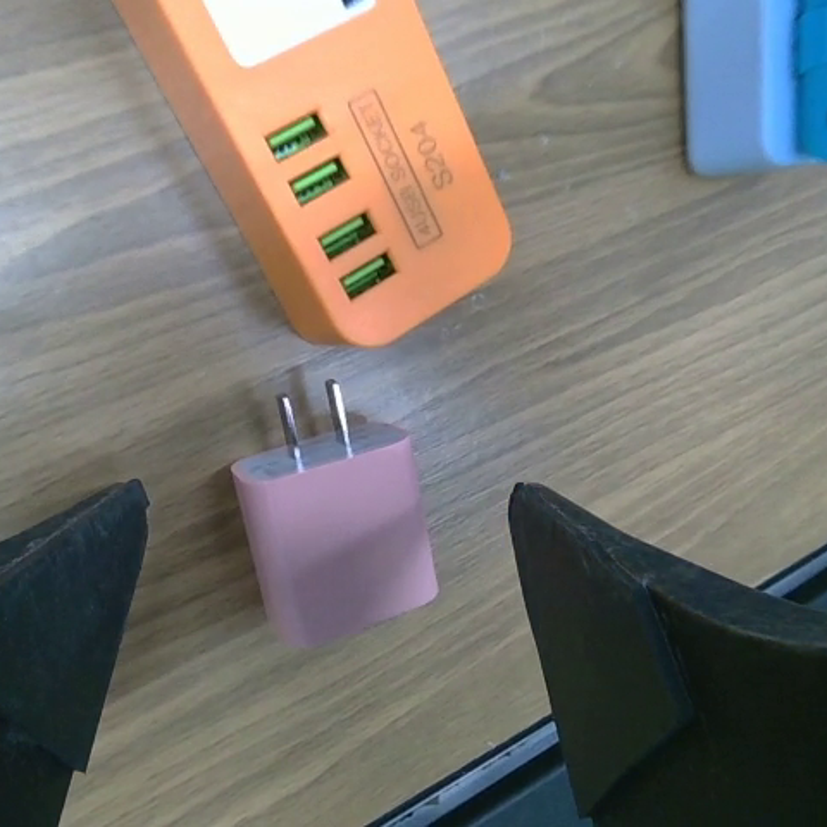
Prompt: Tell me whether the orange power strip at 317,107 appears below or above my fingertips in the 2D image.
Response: above

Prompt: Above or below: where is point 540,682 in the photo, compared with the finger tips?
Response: below

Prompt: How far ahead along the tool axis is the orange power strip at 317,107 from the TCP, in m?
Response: 0.051 m

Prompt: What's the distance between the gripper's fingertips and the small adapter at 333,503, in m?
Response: 0.003 m

